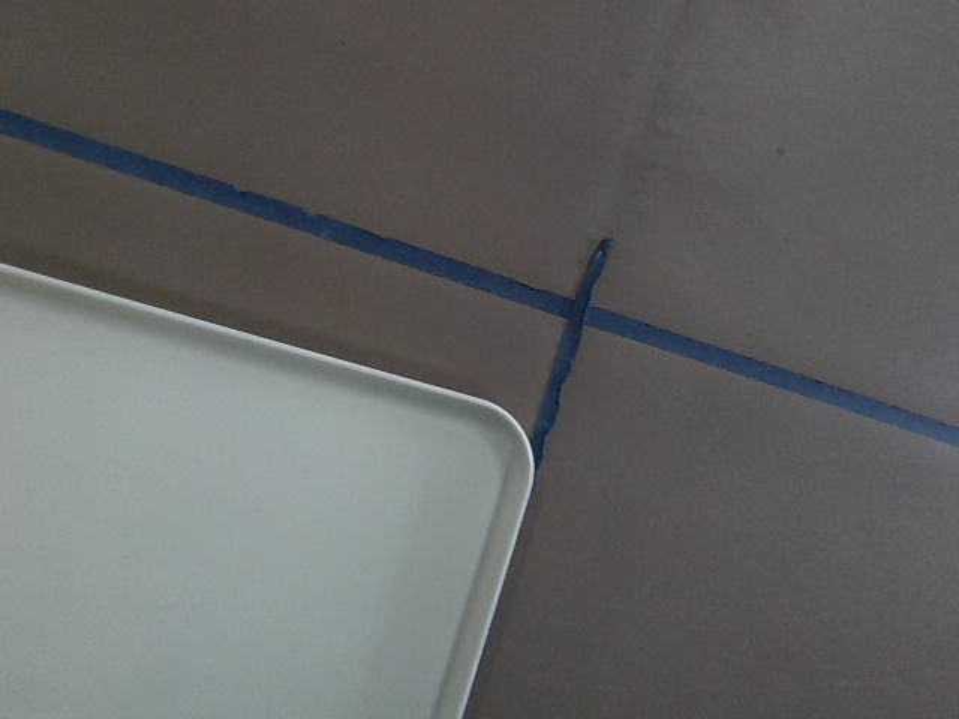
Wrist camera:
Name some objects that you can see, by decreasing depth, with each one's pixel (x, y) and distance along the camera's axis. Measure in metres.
blue tape: [603, 319], 0.342 m
blue tape: [570, 340], 0.339 m
white tray: [198, 519], 0.306 m
blue tape: [12, 125], 0.289 m

